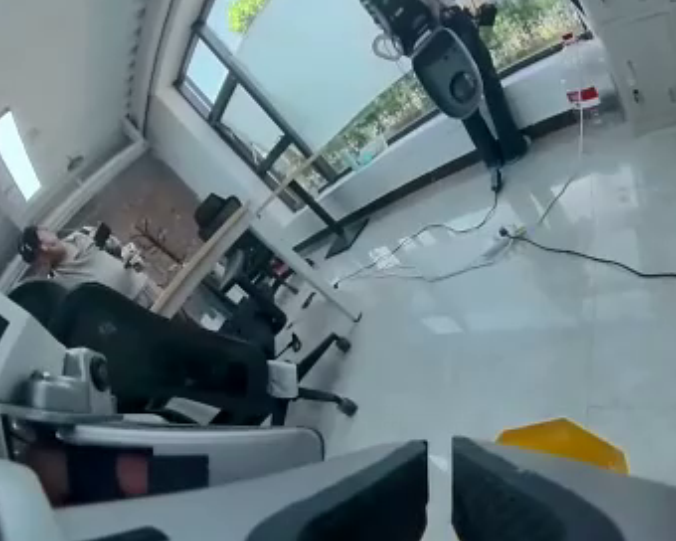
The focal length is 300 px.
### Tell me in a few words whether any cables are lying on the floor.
Yes, there are.

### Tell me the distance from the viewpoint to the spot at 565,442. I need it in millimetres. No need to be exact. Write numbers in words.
two hundred ninety-four millimetres

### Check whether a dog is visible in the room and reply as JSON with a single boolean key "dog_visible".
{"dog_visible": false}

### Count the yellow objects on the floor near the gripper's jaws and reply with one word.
One

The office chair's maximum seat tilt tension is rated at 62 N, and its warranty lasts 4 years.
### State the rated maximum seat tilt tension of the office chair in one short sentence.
The office chair's maximum seat tilt tension is rated at 62 N.

